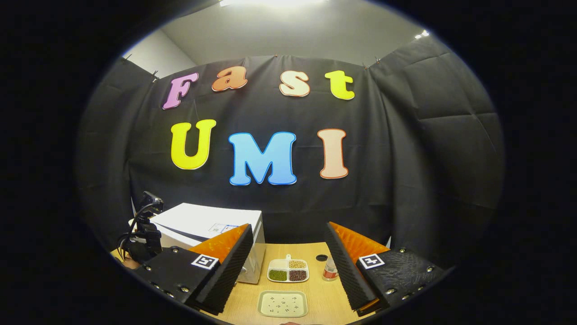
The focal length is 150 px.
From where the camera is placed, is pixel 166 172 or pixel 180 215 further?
pixel 166 172

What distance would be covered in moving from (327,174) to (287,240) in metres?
0.484

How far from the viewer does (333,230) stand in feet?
0.403

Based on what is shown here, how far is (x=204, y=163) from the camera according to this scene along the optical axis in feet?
2.205

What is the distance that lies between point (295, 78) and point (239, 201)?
2.934 feet

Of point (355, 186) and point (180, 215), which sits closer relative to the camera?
point (180, 215)

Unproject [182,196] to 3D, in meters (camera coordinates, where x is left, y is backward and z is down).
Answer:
(0.622, -0.648, 0.207)

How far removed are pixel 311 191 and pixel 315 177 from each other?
0.083 meters

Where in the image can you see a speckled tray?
[282, 303]

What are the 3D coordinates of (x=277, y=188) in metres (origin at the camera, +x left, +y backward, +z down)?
(0.055, -0.723, 0.134)

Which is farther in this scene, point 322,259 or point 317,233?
point 317,233

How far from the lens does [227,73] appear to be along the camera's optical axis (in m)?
0.677

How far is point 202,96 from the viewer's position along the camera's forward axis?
2.150 feet

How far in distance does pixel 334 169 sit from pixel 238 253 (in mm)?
720

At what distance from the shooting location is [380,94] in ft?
2.333

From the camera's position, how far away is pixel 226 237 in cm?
10.7

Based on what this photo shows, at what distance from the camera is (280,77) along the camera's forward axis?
73.3 cm

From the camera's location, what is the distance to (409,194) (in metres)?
0.489
